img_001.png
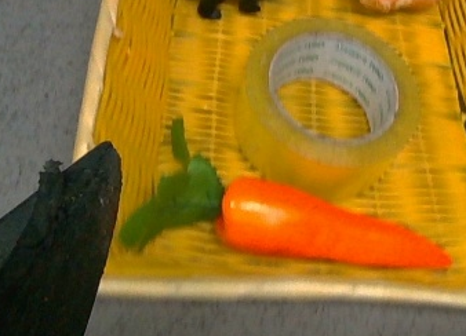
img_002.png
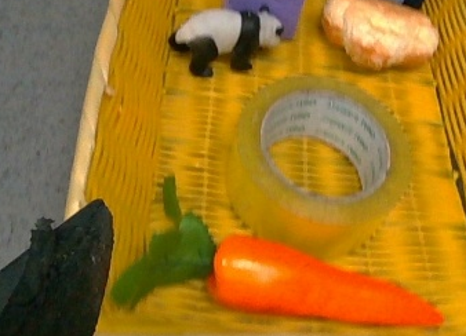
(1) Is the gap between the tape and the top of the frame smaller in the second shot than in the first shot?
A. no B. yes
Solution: A
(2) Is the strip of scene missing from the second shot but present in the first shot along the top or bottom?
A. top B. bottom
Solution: B
